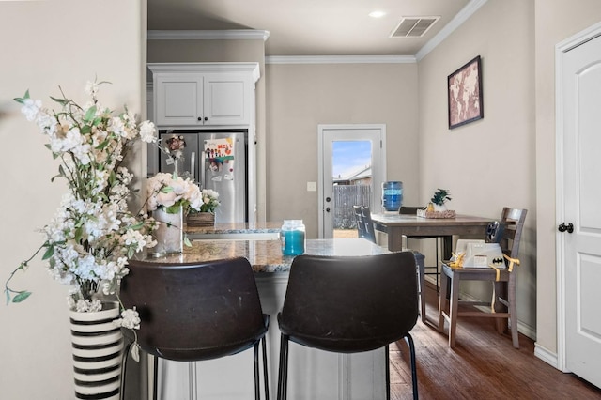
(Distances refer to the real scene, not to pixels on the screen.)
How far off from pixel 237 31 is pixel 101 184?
3929 mm

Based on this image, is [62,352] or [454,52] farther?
[454,52]

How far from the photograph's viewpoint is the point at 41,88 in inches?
63.3

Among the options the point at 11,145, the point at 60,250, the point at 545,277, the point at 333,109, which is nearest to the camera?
the point at 60,250

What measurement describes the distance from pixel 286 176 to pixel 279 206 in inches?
16.5

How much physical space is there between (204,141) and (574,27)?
3203 millimetres

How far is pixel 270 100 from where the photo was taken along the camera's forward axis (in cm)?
566

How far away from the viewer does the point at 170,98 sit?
440 centimetres

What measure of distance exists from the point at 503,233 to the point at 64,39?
2975mm

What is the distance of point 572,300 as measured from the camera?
246cm

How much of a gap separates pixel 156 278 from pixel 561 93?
2522 millimetres

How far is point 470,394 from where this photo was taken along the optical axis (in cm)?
224

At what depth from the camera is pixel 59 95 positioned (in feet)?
5.30

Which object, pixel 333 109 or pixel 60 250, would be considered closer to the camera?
pixel 60 250

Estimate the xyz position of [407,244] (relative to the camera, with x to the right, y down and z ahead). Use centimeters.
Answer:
(139, 58, 548)

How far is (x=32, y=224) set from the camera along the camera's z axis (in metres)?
1.59

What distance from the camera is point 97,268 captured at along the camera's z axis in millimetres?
1261

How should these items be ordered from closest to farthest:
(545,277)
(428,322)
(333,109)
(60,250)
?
(60,250)
(545,277)
(428,322)
(333,109)

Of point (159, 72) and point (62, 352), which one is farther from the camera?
point (159, 72)

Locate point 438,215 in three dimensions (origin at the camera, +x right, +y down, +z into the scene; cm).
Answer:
(119, 13, 363)

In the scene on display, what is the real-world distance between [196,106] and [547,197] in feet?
10.9

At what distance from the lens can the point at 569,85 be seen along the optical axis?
8.12 ft

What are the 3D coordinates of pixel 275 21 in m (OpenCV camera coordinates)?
(-0.26, -1.90, 4.47)
